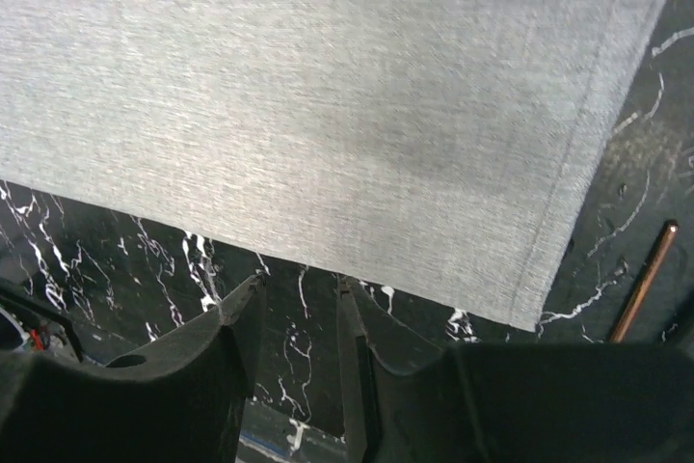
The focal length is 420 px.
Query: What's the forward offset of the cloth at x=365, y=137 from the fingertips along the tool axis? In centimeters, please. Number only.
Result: 7.4
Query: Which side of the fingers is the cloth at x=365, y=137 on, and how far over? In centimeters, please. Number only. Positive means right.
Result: 3.0
